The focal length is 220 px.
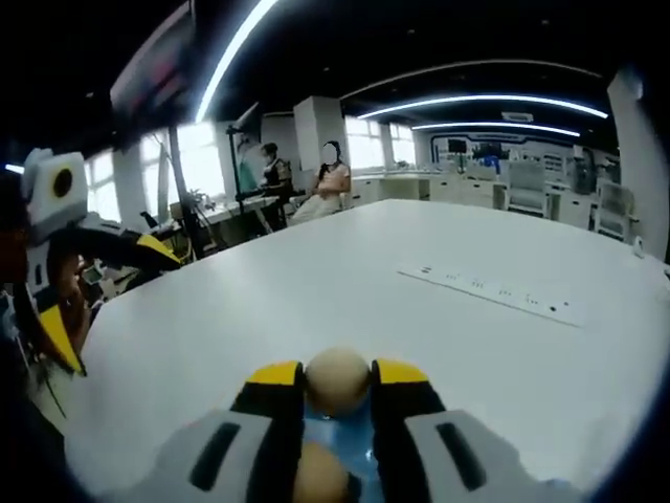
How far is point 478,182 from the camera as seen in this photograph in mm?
1797

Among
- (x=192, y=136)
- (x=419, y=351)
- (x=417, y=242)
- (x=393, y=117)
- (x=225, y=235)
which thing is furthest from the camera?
(x=393, y=117)

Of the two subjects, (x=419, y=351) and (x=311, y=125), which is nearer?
(x=419, y=351)

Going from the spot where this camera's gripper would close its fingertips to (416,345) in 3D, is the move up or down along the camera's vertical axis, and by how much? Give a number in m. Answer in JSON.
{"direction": "down", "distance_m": 0.023}

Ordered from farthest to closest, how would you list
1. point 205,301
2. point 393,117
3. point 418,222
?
point 393,117, point 418,222, point 205,301

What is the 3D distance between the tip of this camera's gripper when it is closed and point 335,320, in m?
0.11

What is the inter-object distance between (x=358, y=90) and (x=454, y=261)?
14.200 feet

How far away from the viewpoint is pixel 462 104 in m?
3.66

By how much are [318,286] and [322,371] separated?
0.21 meters

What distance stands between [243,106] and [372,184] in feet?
10.23

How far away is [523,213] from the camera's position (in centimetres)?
148.9

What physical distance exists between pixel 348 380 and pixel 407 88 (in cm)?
483.2

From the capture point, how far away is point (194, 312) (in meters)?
0.27

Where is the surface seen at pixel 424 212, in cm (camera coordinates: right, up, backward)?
(28.1, 15.3, -66.4)

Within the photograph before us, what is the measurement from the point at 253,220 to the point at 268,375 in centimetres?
201.7

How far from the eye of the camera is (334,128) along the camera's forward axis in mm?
3793

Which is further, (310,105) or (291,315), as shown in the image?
(310,105)

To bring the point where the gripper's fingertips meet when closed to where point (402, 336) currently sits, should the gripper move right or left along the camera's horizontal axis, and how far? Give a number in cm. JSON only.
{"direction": "right", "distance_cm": 5.0}

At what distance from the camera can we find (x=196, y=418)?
11.6 cm

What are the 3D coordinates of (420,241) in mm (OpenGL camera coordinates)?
(166, 36, -419)

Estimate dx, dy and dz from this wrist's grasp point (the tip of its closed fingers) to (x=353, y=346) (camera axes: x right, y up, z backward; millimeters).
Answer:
(3, -25, -65)

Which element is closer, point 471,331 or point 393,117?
point 471,331

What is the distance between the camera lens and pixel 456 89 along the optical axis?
111.95 inches

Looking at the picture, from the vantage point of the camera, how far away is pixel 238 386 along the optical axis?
0.15 metres

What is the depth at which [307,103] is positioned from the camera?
3.43 m

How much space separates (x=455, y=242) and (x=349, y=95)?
14.658ft

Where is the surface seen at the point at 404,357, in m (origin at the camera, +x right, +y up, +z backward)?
(0.057, -0.084, -0.169)
